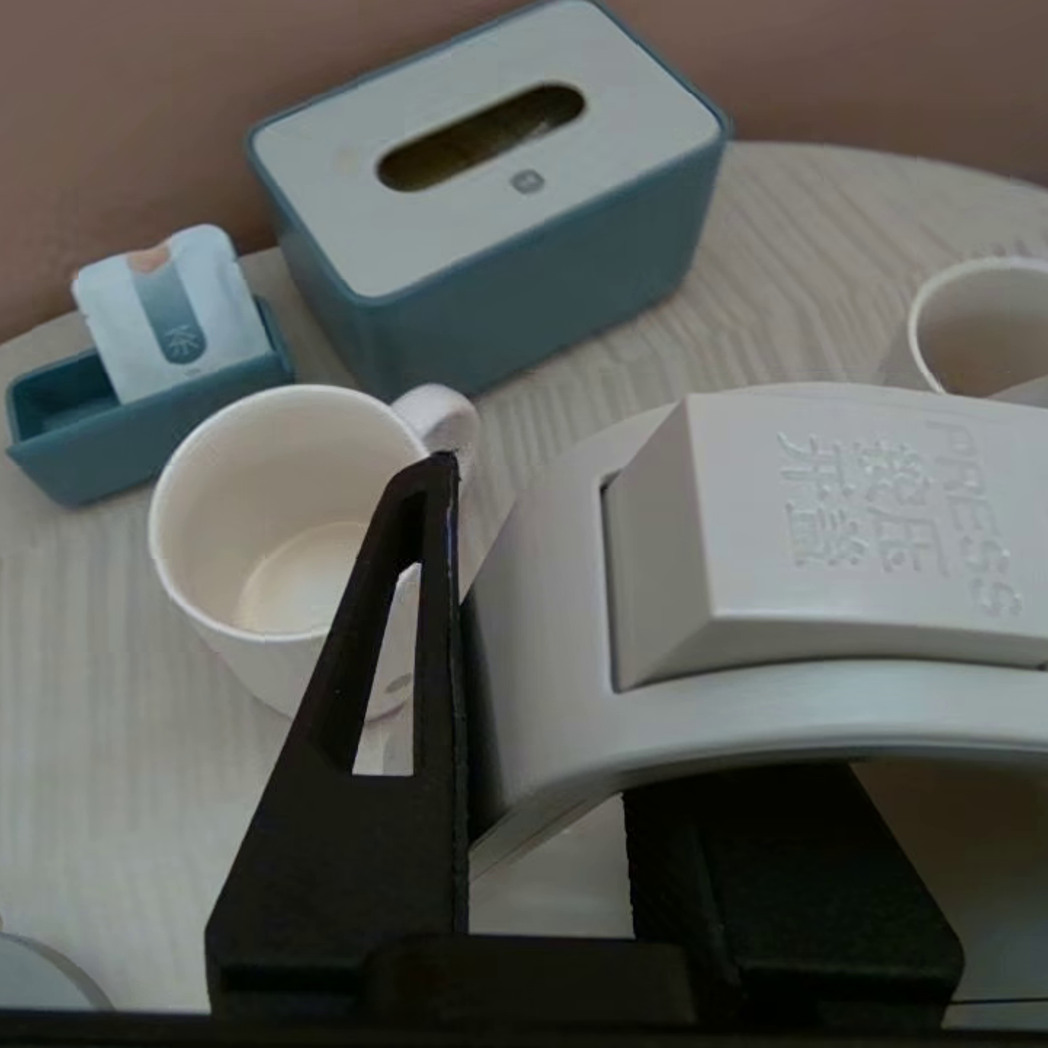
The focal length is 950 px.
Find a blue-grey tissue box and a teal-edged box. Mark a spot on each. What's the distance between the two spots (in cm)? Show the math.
Blue-grey tissue box: at (486, 179), depth: about 39.7 cm
Teal-edged box: at (92, 441), depth: about 40.0 cm
Gap in the image plane: about 19.9 cm
Depth gap = 40.0 - 39.7 = 0.3 cm
Distance = sqrt(gap in the image plane^2 + depth gap^2) = sqrt(19.9^2 + 0.3^2) = 19.9 cm
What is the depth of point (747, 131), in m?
0.58
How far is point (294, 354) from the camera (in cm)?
47.5
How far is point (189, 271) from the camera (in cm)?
42.8
